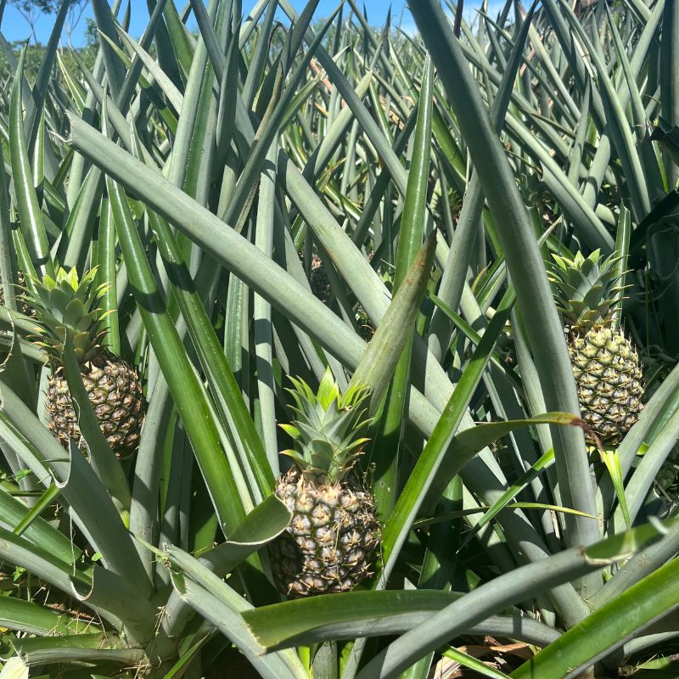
Can you estimate how long the young pineapple fruit at (324, 496) is, in cm? 24.0cm.
Tell me how wide the young pineapple fruit at (324, 496) is. [cm] 10.3cm.
Would a 4cm slot accommodate the pineapple crown at (327, 428) widthwise? (Y/N) N.
